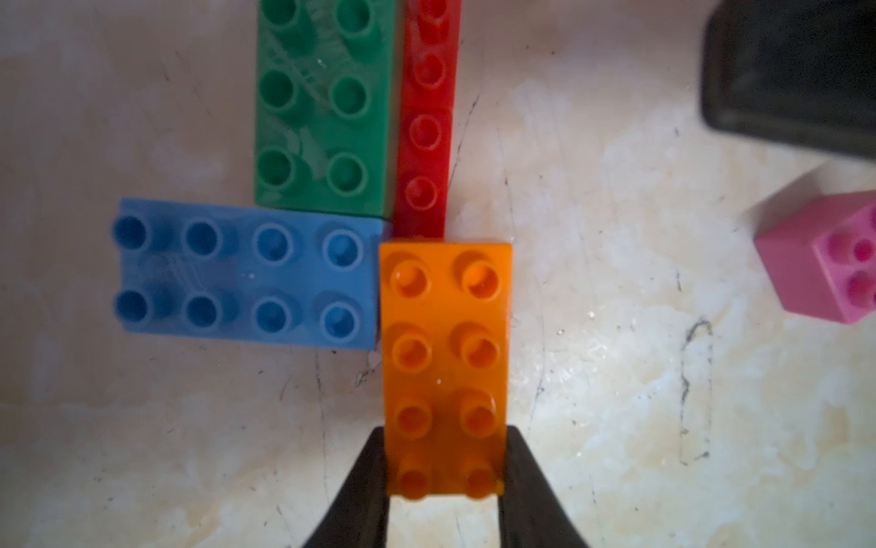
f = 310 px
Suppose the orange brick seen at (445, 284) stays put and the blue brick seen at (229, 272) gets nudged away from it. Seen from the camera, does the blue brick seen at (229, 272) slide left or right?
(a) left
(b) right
(a)

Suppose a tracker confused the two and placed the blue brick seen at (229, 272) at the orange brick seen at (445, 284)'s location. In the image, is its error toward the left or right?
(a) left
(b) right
(b)

